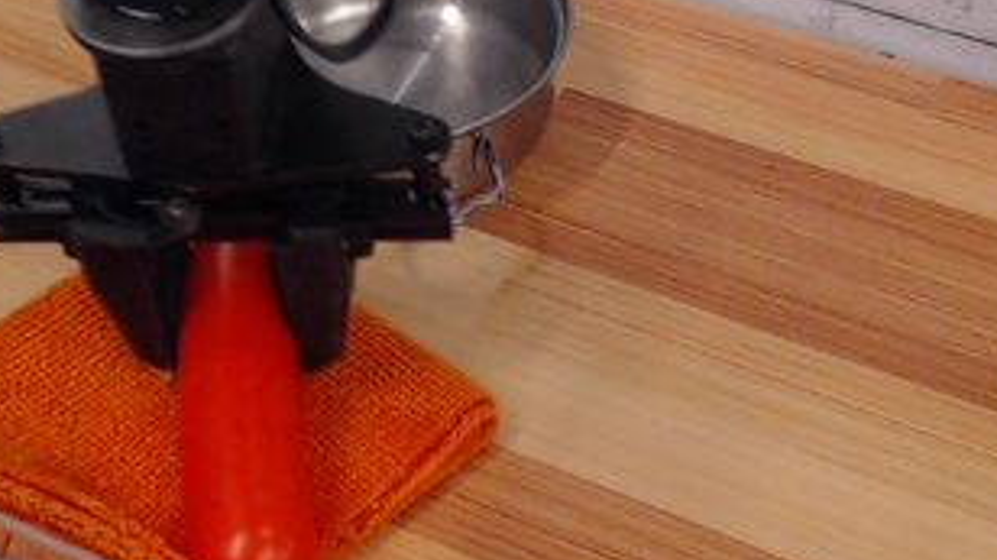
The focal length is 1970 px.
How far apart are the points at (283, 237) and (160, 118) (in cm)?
4.0
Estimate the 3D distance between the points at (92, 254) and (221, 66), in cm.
6.2
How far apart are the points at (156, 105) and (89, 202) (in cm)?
4.1
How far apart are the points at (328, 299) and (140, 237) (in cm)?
4.2
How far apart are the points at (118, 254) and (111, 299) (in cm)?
1.5
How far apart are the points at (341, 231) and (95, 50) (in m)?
0.068
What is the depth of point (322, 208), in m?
0.415
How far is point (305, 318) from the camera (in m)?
0.430
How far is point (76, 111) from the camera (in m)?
0.417
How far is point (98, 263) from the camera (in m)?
0.419
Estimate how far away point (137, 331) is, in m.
0.437
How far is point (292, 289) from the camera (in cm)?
42.2
